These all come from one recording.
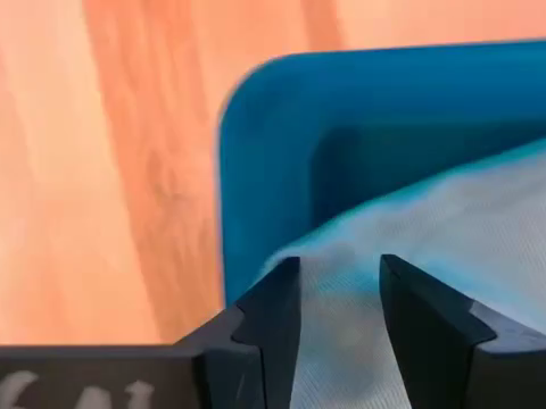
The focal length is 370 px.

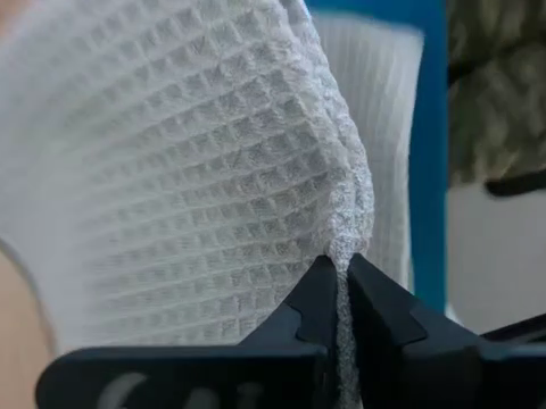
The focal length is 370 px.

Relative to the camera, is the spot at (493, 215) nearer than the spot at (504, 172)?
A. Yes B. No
B. No
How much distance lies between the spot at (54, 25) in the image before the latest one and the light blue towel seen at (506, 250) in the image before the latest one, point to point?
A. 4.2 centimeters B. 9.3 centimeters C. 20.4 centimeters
C. 20.4 centimeters
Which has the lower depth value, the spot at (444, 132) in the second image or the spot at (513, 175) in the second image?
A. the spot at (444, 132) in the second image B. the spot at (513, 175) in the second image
A. the spot at (444, 132) in the second image
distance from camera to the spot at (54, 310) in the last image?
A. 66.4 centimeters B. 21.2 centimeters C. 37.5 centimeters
B. 21.2 centimeters
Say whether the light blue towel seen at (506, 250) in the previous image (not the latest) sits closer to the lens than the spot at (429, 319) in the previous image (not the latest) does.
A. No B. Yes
A. No
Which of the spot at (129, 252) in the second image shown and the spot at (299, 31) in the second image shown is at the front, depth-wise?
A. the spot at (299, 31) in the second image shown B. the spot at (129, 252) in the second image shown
A. the spot at (299, 31) in the second image shown
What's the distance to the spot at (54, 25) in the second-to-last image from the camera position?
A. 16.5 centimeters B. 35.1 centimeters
A. 16.5 centimeters
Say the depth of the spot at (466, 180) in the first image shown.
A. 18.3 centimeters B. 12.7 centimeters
B. 12.7 centimeters
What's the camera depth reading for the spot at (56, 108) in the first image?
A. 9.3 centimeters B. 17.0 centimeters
B. 17.0 centimeters
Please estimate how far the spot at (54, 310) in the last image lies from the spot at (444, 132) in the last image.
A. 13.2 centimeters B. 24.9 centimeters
B. 24.9 centimeters
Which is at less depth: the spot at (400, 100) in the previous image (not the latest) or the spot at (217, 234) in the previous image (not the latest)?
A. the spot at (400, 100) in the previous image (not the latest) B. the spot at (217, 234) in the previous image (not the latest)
A. the spot at (400, 100) in the previous image (not the latest)
